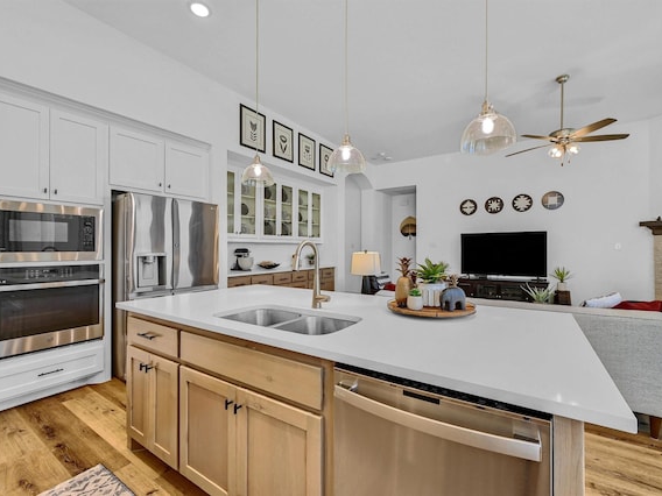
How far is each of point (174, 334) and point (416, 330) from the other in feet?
3.71

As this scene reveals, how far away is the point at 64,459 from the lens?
1.83 meters

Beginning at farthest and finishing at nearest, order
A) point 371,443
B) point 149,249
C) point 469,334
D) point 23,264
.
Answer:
point 149,249 > point 23,264 > point 469,334 > point 371,443

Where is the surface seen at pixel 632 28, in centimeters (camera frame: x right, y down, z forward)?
(253, -185, 261)

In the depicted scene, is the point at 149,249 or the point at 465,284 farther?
the point at 465,284

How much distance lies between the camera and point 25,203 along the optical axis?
237 centimetres

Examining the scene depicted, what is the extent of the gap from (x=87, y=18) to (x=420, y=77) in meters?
3.08

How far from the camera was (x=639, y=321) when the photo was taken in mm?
1897

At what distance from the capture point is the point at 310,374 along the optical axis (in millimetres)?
1077

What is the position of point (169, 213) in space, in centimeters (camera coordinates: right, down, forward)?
(-151, -32, 303)

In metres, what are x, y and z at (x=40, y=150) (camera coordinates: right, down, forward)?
(-2.20, -0.74, 2.48)

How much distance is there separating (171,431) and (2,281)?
5.89 feet

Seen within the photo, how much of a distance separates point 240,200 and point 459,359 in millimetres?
3897

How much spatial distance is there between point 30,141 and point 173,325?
2.08 m

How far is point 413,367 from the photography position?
0.86m

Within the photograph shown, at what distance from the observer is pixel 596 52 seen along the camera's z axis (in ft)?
9.59

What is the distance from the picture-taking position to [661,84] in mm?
3485

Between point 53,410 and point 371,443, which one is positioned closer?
point 371,443

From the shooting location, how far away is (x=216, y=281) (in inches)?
135

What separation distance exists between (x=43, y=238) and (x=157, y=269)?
0.82 metres

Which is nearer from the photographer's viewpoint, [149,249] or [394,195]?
[149,249]

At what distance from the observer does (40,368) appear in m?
2.47

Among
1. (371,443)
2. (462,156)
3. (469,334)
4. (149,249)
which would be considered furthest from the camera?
(462,156)
